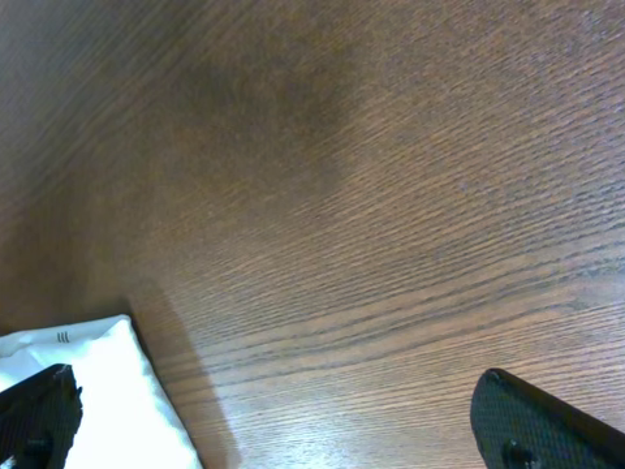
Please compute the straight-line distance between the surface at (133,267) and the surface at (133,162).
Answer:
Approx. 6.8 centimeters.
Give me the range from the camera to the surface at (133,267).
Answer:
Approx. 26.0 centimeters.
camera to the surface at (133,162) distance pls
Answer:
Approx. 23.6 centimeters.
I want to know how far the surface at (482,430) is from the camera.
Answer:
Approx. 9.5 centimeters.
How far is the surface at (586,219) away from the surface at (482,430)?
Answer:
Approx. 10.3 centimeters.
